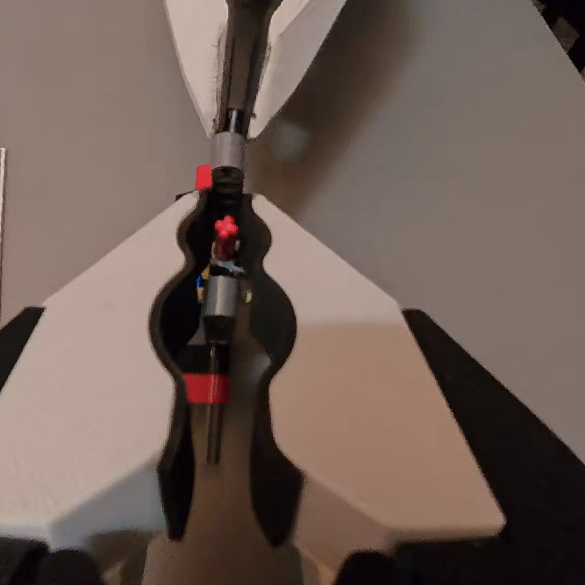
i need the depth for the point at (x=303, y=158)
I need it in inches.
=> 8.8 inches.
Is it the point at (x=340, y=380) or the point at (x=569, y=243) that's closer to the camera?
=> The point at (x=340, y=380).
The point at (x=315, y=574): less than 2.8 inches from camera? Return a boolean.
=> False
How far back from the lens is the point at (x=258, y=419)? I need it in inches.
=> 3.1 inches.
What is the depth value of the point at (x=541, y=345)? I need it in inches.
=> 8.0 inches.
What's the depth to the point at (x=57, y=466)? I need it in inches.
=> 2.7 inches.
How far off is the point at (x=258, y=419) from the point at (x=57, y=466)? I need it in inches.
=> 1.0 inches.
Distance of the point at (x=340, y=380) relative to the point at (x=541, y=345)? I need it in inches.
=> 5.5 inches.
